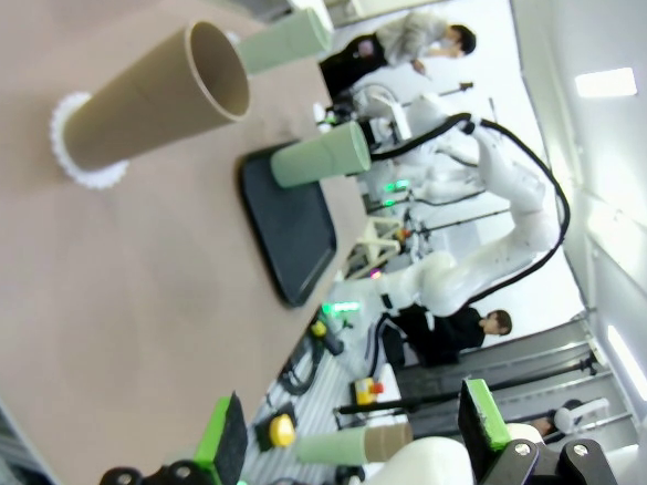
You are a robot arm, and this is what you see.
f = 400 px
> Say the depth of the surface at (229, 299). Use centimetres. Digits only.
50.2
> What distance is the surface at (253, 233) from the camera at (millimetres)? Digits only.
602
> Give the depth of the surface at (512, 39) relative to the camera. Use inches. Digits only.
123.2
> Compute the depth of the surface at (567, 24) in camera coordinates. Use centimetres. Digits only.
267.5
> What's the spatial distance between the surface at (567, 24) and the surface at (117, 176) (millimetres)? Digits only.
3760
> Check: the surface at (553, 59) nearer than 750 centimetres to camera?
Yes
